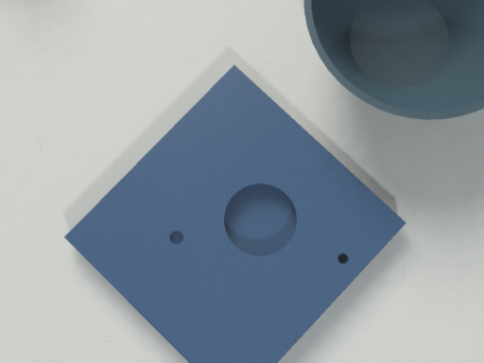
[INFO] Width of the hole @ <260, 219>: 4 centimetres
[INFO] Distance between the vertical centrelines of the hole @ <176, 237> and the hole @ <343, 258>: 9 centimetres
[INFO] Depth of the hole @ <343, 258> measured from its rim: 1 centimetre
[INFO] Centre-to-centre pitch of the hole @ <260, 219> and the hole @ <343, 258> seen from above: 5 centimetres
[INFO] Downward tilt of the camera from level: 82°
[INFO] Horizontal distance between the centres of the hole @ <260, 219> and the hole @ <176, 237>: 5 centimetres
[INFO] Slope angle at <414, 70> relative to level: 0°
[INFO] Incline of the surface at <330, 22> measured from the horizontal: 61°
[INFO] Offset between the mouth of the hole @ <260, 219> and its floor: 1 centimetre
